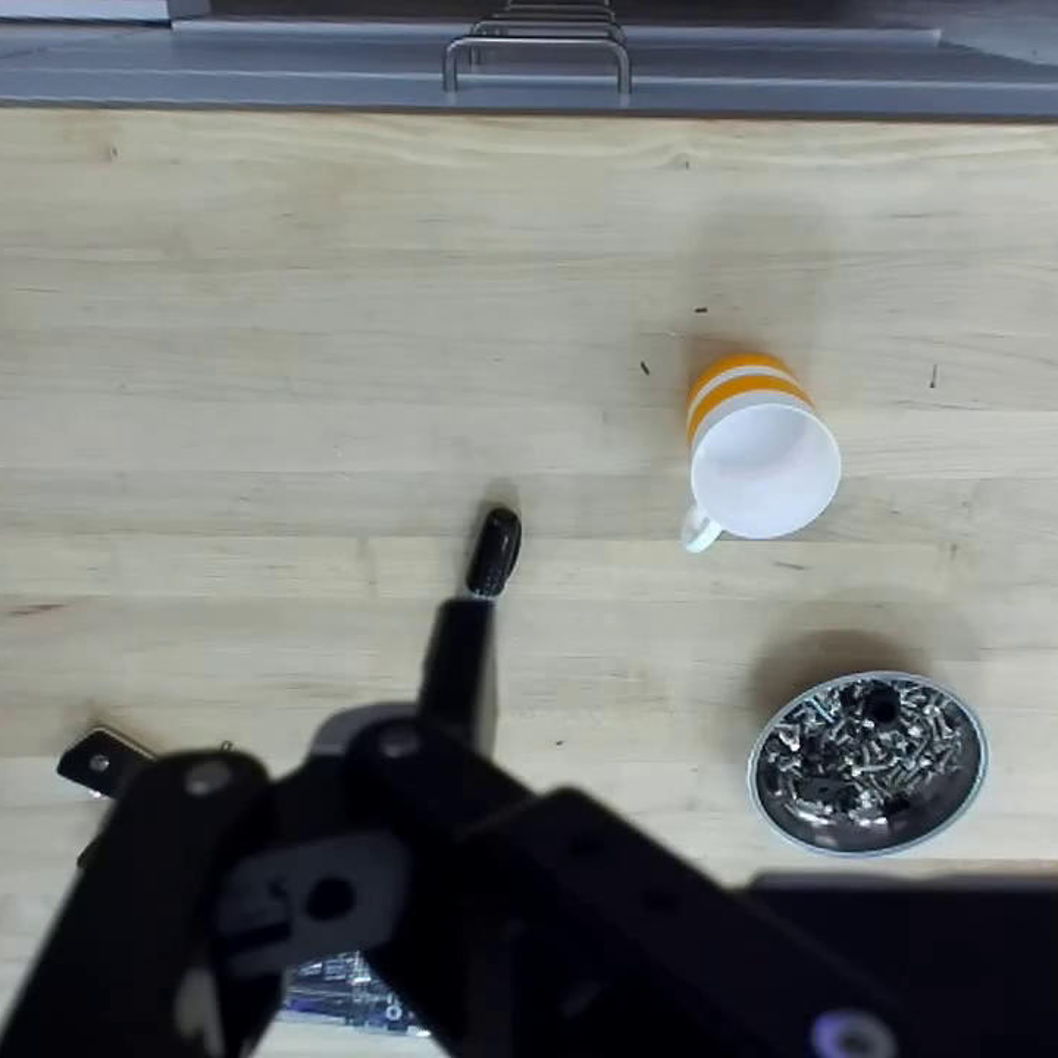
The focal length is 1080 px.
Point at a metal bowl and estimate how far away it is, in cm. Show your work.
Location: (933, 814)
Endpoints: (748, 763), (983, 763)
Span in the image = 983 − 748 = 235 px
True span ≈ 14.7 cm
Depth = focal length × true span / span in the image = 1080 × 14.7 / 235 = 67.6 cm
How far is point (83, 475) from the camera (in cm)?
61.7
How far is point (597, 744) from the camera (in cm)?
71.0
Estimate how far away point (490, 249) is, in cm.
55.4
